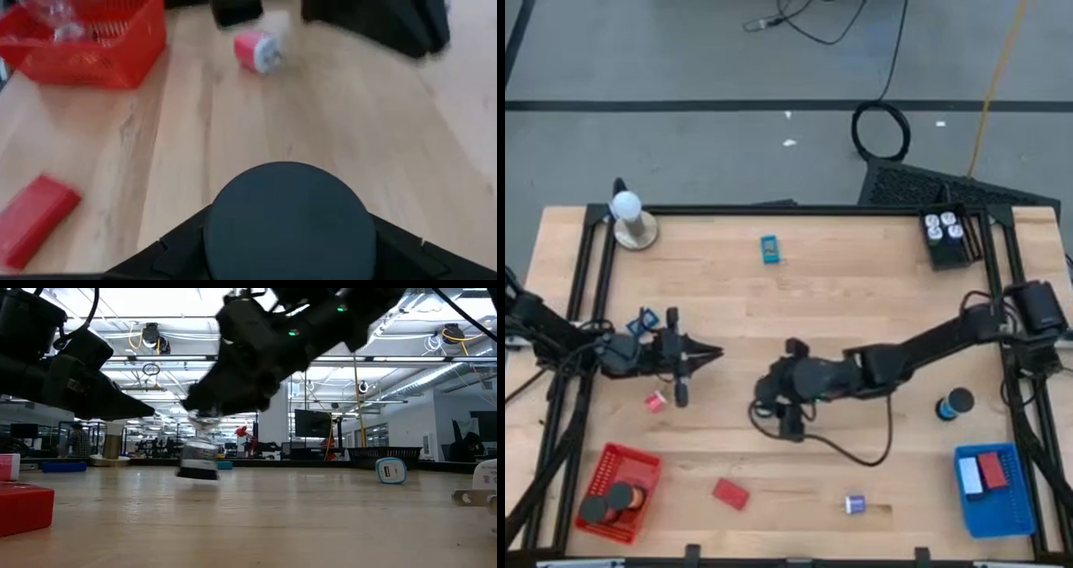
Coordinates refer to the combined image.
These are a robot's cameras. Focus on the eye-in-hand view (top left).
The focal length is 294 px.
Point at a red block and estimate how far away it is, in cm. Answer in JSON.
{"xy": [25, 219], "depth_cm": 19.3}
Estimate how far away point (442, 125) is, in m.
0.226
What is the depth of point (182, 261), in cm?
6.4
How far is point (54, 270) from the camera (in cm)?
18.8
